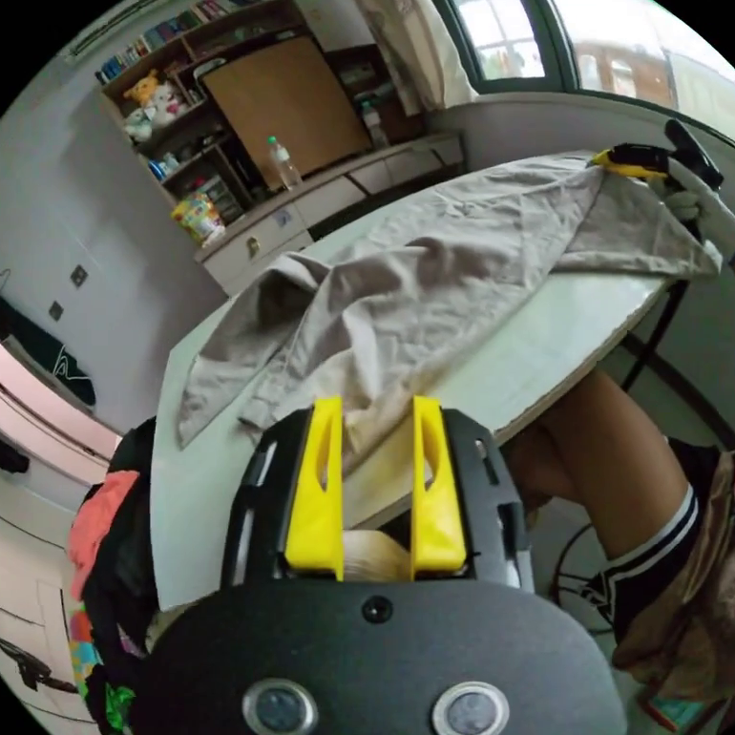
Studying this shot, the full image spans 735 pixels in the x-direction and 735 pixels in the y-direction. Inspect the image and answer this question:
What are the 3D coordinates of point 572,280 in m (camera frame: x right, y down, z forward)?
(0.174, -0.081, 0.185)

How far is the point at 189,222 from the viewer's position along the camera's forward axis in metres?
0.976

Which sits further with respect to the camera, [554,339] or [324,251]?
[324,251]

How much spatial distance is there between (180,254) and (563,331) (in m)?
1.713

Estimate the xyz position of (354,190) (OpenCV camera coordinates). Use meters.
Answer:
(-0.065, -0.753, 1.016)

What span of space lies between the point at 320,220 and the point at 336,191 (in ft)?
0.454

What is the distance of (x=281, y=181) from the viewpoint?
1.005 m

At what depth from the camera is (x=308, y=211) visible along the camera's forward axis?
99.6 centimetres

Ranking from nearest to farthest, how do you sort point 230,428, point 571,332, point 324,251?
point 571,332 → point 230,428 → point 324,251

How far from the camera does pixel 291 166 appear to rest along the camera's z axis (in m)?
0.955

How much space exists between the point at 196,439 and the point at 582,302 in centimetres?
35.7

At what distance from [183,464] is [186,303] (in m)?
1.563

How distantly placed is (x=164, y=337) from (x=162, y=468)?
1.627 metres

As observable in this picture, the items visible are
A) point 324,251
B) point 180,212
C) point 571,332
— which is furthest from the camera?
point 180,212

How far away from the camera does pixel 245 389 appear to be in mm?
245

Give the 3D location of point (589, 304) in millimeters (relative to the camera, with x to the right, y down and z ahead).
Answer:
(169, -54, 162)

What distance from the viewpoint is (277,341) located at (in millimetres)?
272

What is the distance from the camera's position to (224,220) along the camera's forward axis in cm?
113.0

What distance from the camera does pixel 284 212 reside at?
95.6cm

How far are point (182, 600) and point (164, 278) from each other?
1.676 meters

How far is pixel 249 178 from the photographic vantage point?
1.066 m

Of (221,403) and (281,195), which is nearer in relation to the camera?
(221,403)

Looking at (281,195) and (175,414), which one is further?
(281,195)
